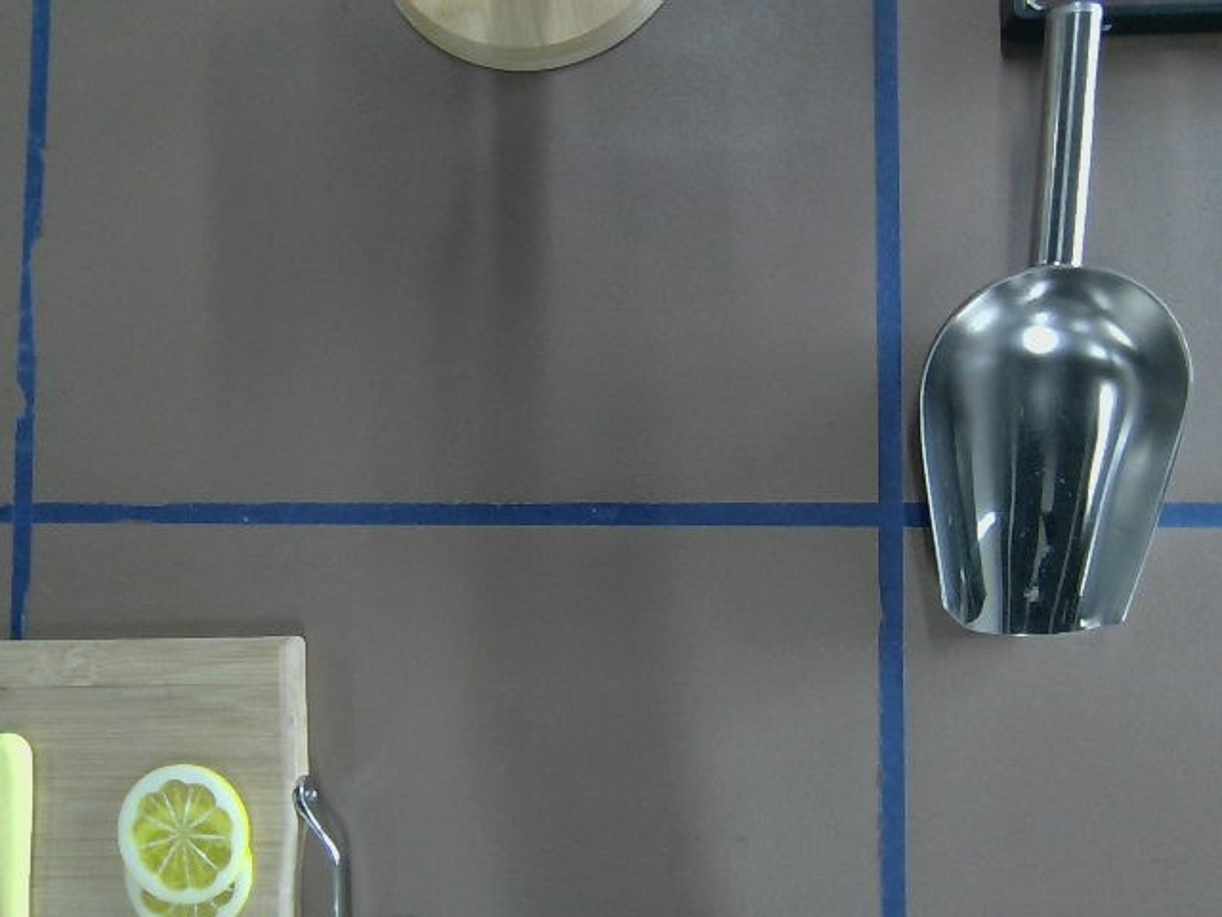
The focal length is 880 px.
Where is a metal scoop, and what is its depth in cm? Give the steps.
Location: (1058, 373)
Edges: (966, 303), (1184, 345)
Apparent size = sqrt((1184 - 966)**2 + (345 - 303)**2) = 222 px
Physical size ~ 7.9 cm
Distance from the camera = focal length * physical size / apparent size = 880 * 7.9 / 222 = 31.3 cm
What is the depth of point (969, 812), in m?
0.368
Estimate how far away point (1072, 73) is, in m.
0.332
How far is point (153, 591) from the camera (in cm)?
41.2
